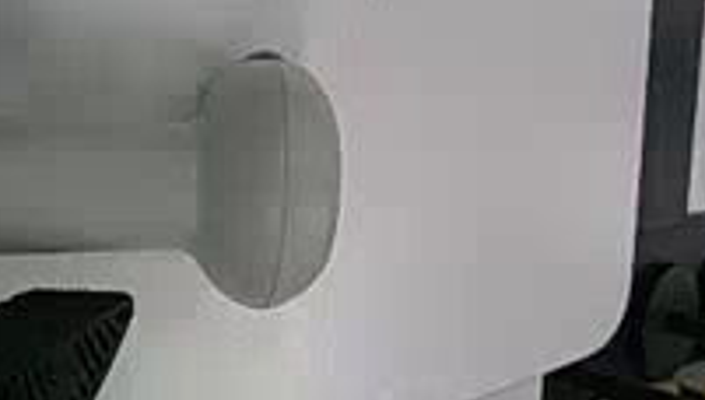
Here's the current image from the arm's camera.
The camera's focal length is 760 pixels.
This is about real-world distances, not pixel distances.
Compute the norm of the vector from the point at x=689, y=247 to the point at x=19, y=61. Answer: about 224.5 centimetres
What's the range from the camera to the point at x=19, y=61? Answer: about 20.7 centimetres
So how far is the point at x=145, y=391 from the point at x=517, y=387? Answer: about 26.9 centimetres
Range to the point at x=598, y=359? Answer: about 191.5 centimetres
